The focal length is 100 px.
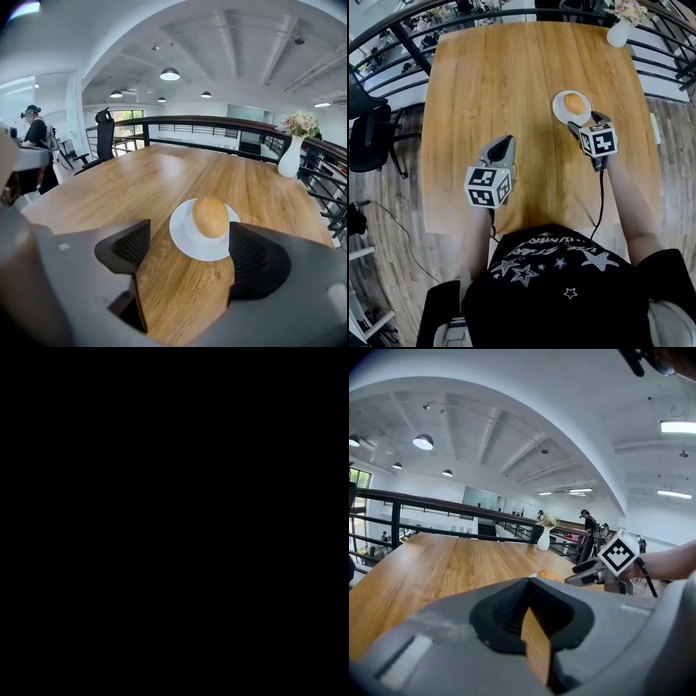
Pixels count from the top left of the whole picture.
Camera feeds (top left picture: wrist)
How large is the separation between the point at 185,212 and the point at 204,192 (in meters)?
0.104

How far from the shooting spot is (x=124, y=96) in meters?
4.279

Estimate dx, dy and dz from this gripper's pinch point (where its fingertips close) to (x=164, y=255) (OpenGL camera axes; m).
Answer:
(-0.029, -0.096, -0.052)

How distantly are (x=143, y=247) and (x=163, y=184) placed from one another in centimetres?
27.8

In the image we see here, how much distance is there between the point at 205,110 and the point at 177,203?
6237 millimetres

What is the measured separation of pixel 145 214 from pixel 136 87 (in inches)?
251.66

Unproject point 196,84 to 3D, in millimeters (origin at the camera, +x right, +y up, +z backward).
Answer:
(1091, 4780, -4309)

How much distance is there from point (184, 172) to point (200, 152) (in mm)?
291

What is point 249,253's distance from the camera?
4.7 centimetres

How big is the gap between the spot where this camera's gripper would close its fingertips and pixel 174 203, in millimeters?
168

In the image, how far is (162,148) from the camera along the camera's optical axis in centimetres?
74.4

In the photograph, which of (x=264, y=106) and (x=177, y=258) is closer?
(x=177, y=258)

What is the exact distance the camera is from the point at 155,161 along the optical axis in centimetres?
52.7

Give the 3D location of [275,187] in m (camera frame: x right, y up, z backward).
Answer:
(0.389, -0.056, -0.277)

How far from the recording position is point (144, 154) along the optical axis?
62.8 cm

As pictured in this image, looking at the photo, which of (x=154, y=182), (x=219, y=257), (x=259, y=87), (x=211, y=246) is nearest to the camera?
(x=219, y=257)

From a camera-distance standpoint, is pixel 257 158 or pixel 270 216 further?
pixel 257 158

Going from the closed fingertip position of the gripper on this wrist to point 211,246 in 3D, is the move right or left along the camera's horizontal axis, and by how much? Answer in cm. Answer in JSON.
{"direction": "right", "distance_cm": 5.7}

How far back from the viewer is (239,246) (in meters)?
0.060

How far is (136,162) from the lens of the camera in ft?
1.741

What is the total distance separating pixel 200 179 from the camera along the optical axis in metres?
0.365

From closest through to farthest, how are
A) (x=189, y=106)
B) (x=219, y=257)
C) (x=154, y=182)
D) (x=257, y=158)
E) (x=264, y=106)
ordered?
(x=219, y=257)
(x=154, y=182)
(x=257, y=158)
(x=264, y=106)
(x=189, y=106)

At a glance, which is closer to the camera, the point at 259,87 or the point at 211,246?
the point at 211,246

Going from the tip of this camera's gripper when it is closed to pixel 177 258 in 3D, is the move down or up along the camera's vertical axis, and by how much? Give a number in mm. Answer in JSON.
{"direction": "down", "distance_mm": 99}

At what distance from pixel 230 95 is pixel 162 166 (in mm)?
6012

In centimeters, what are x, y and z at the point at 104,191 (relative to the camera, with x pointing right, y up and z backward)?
(-24.4, -6.0, -33.0)

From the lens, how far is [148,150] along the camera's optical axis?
69.4 centimetres
